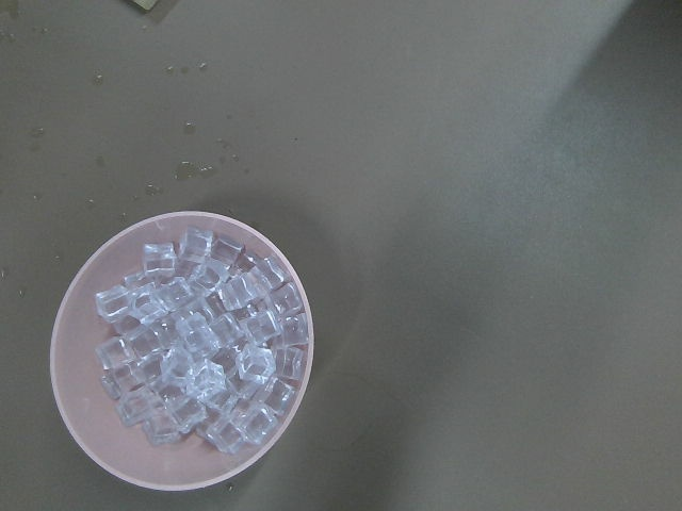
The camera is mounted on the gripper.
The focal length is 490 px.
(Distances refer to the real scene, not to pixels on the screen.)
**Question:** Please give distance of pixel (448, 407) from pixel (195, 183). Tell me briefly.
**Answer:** Between pixel (448, 407) and pixel (195, 183), the distance is 31.5cm.

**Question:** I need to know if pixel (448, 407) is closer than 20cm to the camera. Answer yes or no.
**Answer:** no

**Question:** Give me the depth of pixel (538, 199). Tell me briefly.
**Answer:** From the viewpoint of this photo, pixel (538, 199) is 44.3cm away.

